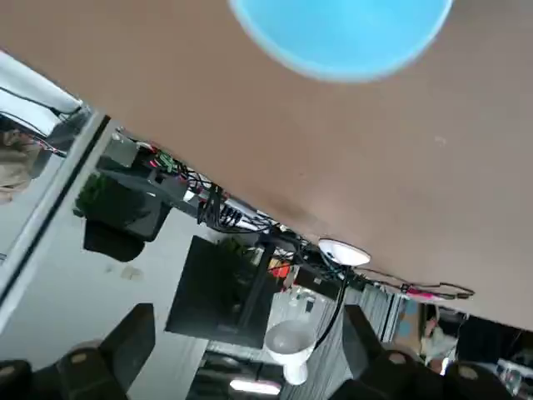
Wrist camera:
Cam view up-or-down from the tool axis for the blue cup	up
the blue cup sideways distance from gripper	6.2 centimeters right
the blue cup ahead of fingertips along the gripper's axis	5.7 centimeters
